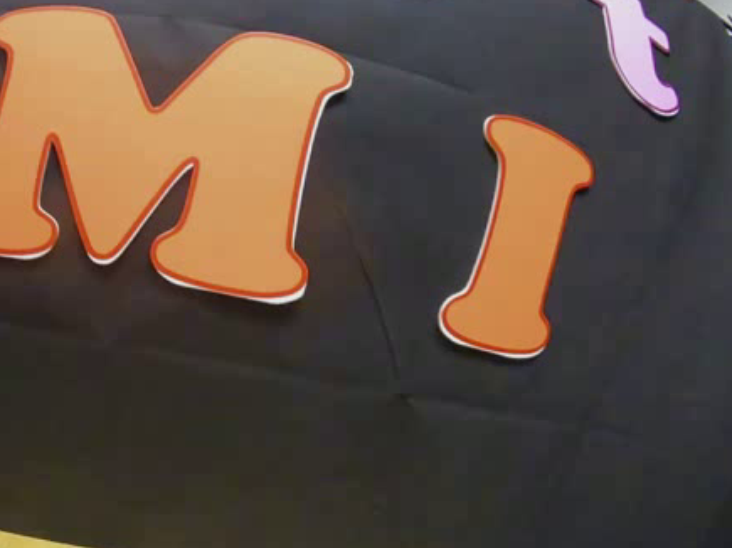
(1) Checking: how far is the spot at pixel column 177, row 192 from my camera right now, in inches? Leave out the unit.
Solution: 18.5
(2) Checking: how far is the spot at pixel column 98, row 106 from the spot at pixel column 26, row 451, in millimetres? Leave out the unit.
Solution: 409
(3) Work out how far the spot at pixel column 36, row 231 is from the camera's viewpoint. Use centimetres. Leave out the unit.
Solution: 43.0
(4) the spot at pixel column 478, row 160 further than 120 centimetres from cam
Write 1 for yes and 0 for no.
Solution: 0
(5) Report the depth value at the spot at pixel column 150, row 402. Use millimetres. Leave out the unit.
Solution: 481
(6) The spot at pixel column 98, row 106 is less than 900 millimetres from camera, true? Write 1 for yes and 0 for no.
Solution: 1
